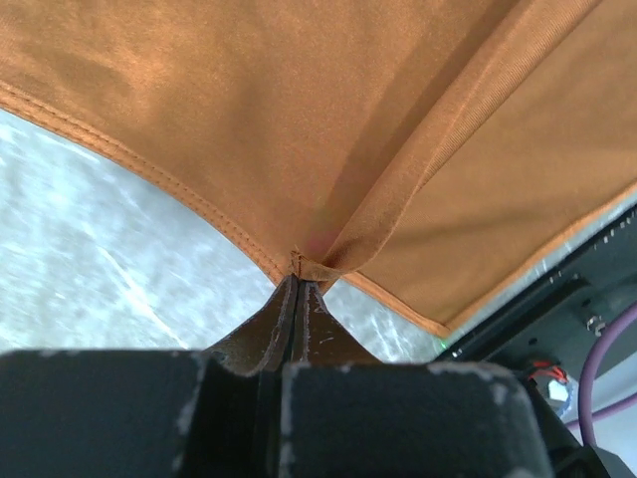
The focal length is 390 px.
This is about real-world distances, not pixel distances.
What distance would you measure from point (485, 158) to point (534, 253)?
0.254ft

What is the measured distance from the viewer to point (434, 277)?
222 mm

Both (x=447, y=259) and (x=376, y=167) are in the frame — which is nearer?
(x=376, y=167)

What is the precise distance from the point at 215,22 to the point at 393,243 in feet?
0.42

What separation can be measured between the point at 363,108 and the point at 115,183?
0.11 meters

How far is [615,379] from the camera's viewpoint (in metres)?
0.31

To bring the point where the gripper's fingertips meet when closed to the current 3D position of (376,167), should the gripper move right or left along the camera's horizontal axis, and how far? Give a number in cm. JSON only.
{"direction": "right", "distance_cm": 3.3}

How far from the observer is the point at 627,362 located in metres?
0.30

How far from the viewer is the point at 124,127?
14.9cm

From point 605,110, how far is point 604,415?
0.28 metres

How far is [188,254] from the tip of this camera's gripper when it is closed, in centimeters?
6.7

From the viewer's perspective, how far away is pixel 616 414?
337 millimetres

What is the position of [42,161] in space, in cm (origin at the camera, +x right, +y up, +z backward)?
(-10.8, 3.1, -15.2)

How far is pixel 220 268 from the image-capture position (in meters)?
0.19

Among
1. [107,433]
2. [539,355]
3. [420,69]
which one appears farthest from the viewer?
[539,355]

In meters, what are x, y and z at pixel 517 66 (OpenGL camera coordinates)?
(0.083, 0.073, -0.160)

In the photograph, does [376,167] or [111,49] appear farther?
[376,167]

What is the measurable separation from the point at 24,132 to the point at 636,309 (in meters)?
0.34

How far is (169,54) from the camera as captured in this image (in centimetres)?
14.0

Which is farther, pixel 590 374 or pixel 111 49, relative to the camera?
pixel 590 374

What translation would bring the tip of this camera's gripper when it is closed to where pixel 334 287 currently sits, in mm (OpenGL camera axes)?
(16, -7, -63)

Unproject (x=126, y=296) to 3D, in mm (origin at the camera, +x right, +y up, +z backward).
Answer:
(-94, -27, -190)

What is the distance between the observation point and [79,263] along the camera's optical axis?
6.96 inches

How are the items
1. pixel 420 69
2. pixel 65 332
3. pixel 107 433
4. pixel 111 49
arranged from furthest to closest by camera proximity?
pixel 65 332 → pixel 420 69 → pixel 111 49 → pixel 107 433

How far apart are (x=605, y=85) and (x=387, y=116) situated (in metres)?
0.11

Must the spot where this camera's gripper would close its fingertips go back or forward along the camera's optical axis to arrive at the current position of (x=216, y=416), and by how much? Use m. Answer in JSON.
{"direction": "back", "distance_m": 0.107}

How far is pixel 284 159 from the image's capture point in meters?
0.17
